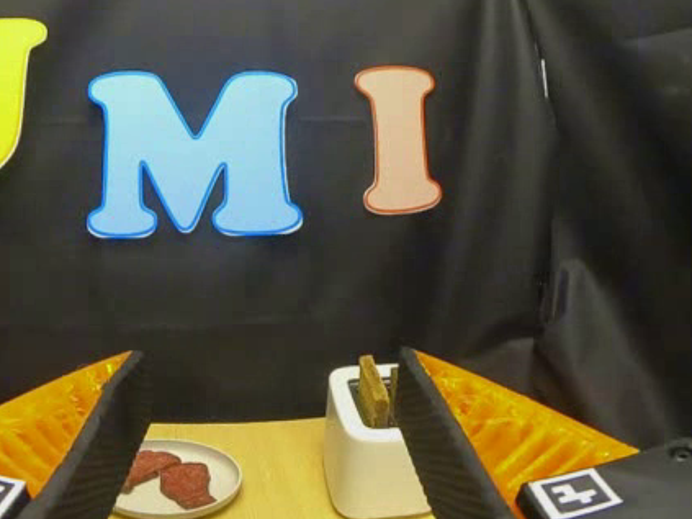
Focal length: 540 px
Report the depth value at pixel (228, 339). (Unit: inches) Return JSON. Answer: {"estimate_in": 34.5}
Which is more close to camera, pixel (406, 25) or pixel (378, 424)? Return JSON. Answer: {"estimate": "pixel (378, 424)"}
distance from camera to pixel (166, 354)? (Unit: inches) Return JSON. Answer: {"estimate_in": 33.1}
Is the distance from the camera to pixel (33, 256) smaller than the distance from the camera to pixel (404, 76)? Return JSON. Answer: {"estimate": true}
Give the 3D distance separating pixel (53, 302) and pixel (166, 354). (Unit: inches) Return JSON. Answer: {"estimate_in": 8.3}
